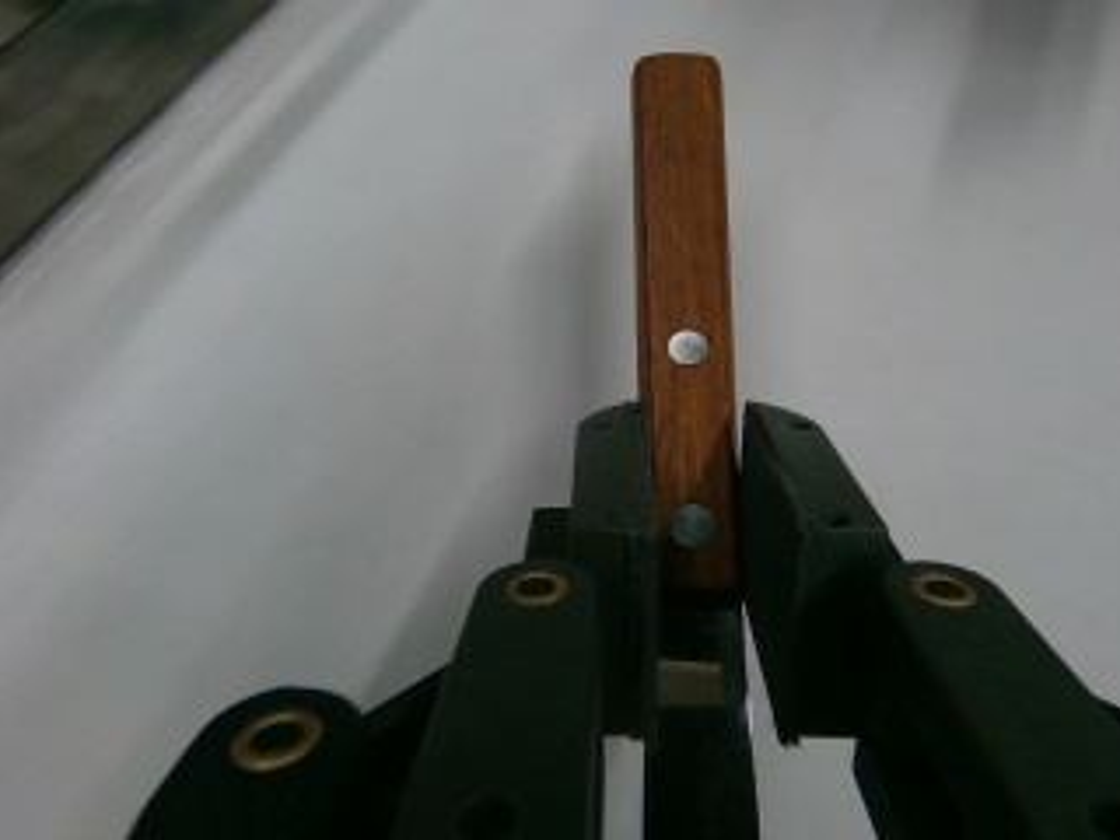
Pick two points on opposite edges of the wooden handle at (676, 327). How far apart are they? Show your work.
Actual size ≈ 1.2 cm
Edge pixels: (637, 328), (728, 326)
Apparent size = √((728 − 637)² + (328 − 326)²) = 91 px
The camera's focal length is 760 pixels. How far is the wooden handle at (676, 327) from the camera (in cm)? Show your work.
Distance from the camera = focal length × actual size ÷ apparent size = 760 × 1.2 ÷ 91 = 10.0 cm
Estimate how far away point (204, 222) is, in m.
0.160
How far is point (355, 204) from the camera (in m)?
0.165
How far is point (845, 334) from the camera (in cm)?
16.2
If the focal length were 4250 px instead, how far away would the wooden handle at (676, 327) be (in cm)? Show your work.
Distance from the camera = focal length × actual size ÷ apparent size = 4250 × 1.2 ÷ 91 = 56.0 cm
